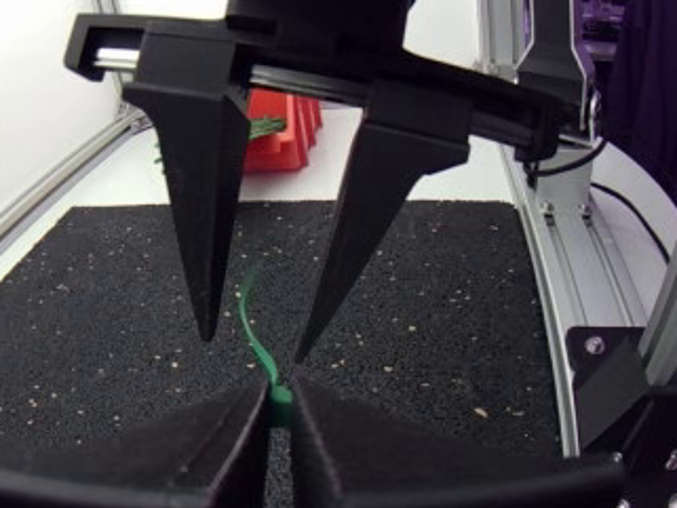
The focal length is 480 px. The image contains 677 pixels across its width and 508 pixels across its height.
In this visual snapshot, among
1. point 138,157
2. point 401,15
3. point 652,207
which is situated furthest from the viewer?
point 138,157

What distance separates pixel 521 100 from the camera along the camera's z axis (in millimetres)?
136

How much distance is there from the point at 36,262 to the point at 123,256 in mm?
133

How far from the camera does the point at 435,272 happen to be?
1.368ft

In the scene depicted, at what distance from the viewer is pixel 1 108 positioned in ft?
1.94

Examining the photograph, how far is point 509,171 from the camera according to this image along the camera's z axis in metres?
0.55

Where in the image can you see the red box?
(281, 127)

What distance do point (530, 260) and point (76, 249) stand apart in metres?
0.50

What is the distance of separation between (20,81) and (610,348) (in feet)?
2.80

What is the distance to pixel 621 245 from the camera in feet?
1.42

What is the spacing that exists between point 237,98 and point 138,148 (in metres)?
0.79

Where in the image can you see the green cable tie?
[266, 363]

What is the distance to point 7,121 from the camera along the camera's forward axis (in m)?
0.61

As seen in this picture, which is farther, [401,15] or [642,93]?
[642,93]

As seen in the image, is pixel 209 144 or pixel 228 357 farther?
pixel 228 357

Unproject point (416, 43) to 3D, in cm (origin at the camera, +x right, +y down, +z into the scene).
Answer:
(14.6, -37.1, 78.4)

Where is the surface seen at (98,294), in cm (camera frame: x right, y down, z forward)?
(-24.3, 4.1, 44.1)

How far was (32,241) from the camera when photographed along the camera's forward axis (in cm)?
57.8

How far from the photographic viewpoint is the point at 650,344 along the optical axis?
0.21 m
